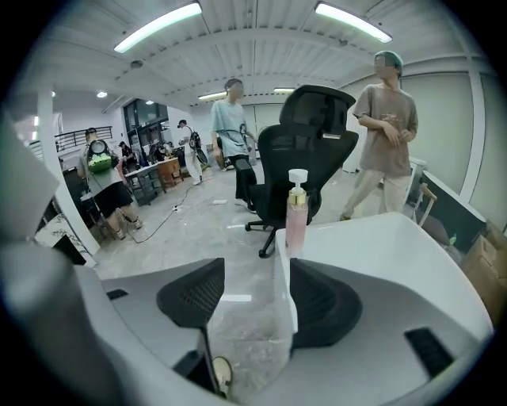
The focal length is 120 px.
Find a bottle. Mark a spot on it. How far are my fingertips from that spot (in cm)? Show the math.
Where the fingertips would meet: at (248, 260), depth ≈ 10.7 cm
Bottle: at (296, 213), depth ≈ 24.3 cm
Forward = object depth - fingertip depth = 24.3 - 10.7 = 13.6 cm
Right of the fingertips ≈ 9.3 cm
Down from the fingertips ≈ -3.2 cm
Straight-line distance = √(forward² + right² + down²) = √(13.6² + 9.3² + (-3.2)²) = 16.8 cm
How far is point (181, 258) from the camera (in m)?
0.993
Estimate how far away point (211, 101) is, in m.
3.920
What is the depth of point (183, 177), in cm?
346.1
